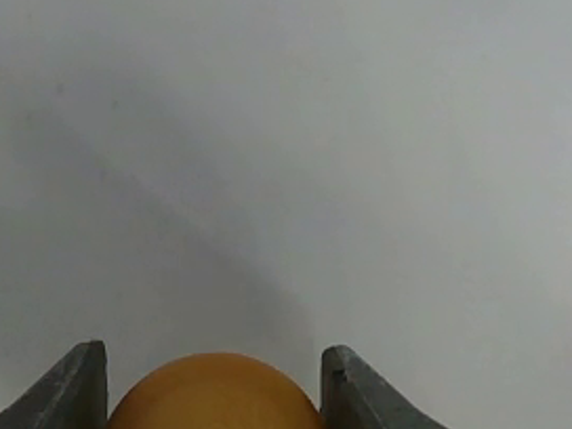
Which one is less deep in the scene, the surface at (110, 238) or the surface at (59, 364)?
The surface at (59, 364).
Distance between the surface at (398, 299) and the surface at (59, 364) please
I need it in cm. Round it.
7 cm.
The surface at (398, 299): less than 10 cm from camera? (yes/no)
No.
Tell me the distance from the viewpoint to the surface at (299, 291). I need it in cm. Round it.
16 cm.
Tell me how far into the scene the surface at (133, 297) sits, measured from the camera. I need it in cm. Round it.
16 cm.
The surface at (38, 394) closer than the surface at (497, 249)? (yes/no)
Yes.
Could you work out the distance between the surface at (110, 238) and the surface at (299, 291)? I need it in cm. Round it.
4 cm.
